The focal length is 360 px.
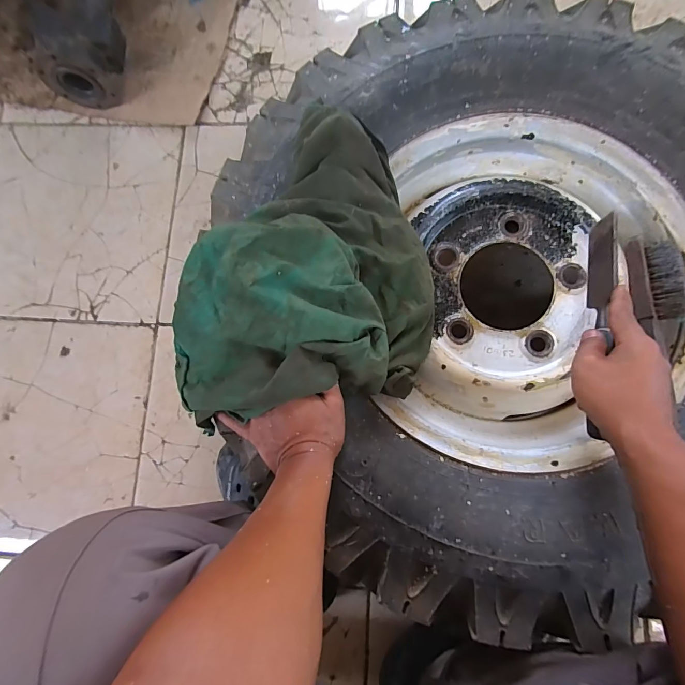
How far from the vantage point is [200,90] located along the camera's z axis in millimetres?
716

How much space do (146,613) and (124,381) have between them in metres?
0.544

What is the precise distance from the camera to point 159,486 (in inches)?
23.92

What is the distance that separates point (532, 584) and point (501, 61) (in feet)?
1.963

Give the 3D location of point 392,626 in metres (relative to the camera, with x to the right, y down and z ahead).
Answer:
(0.077, 0.436, 0.556)

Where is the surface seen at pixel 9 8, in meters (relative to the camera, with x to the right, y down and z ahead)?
(-0.728, -0.731, 0.791)

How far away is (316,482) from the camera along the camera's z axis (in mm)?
307

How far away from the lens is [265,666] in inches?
6.72

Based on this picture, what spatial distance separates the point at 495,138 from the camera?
1.574 ft

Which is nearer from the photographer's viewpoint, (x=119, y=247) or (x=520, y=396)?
(x=520, y=396)

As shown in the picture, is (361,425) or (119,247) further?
(119,247)

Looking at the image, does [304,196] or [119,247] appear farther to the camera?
[119,247]

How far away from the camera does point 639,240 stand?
0.442 metres

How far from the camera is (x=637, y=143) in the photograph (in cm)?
44.5

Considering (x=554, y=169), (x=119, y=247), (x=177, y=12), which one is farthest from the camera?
(x=177, y=12)

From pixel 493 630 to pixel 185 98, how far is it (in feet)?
3.170

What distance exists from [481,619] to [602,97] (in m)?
0.612

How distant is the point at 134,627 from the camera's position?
0.176 m

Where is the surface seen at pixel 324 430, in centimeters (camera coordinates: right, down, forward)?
(-1.8, 8.7, 36.0)

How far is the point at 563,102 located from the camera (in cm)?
45.5

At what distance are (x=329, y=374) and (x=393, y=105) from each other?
13.74 inches

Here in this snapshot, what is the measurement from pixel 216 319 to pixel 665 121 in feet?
1.851

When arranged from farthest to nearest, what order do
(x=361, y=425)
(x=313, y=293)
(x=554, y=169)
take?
(x=554, y=169), (x=361, y=425), (x=313, y=293)
